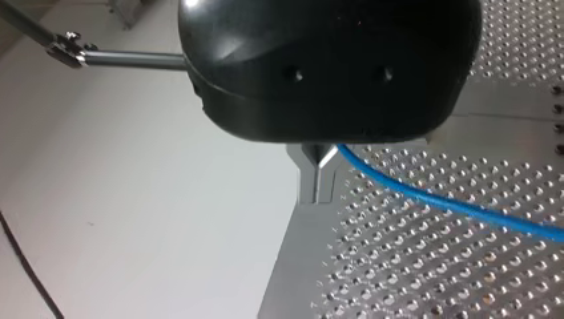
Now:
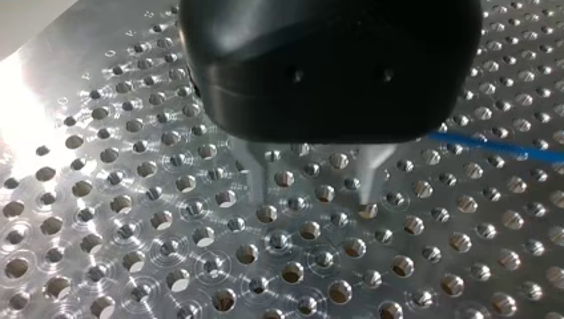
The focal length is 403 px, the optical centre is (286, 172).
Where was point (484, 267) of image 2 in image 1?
out of view
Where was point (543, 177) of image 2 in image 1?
out of view
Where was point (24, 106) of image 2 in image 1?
out of view
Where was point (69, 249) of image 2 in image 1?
out of view
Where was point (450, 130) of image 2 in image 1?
out of view
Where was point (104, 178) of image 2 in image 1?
out of view
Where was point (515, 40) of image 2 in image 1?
out of view
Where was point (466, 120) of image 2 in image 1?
out of view
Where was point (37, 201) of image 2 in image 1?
out of view
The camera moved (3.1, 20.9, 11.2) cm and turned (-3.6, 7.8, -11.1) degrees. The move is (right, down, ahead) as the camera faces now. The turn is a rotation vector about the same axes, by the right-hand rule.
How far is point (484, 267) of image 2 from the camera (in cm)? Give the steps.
Same point in image 1: out of view, so can't triangulate
Depth: about 16.6 cm
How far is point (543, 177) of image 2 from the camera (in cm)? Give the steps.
Same point in image 1: out of view, so can't triangulate
Depth: about 19.3 cm
